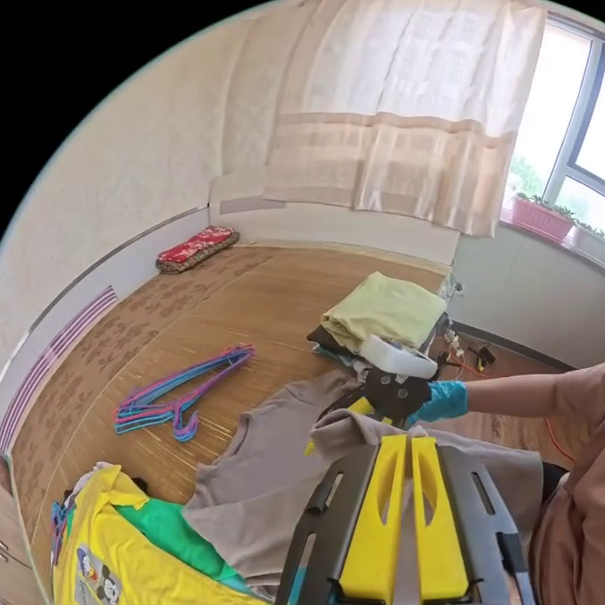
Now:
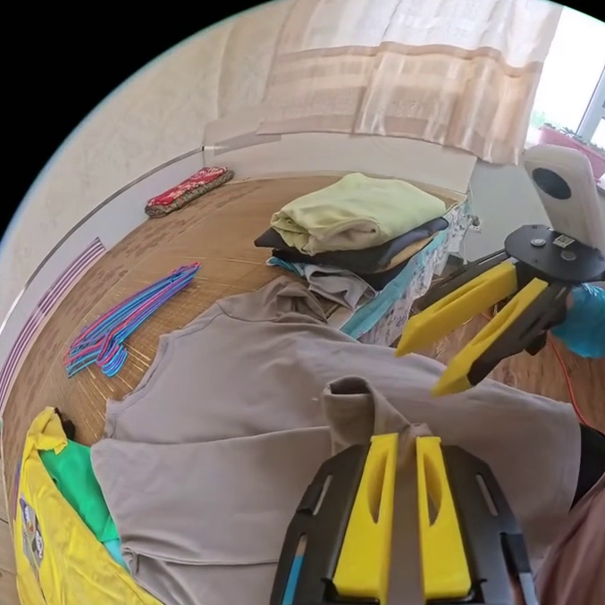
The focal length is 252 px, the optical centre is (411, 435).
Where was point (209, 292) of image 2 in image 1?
[268, 373]
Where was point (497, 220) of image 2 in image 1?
[476, 285]
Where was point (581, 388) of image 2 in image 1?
[557, 424]
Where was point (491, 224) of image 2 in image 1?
[471, 289]
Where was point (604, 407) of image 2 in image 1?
[579, 438]
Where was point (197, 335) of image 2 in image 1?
[274, 414]
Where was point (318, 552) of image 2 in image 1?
on the gripper
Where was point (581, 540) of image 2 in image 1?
[549, 529]
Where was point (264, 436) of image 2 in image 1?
hidden
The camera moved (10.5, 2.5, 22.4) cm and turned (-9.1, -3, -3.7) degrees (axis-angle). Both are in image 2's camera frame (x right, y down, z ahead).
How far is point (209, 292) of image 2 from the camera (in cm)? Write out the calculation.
Match in image 1: (268, 373)
Lens distortion: too large to triangulate
Estimated depth ≈ 42.4 cm
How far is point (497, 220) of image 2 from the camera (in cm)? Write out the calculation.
Match in image 1: (476, 285)
Lens distortion: too large to triangulate
Estimated depth ≈ 113.8 cm
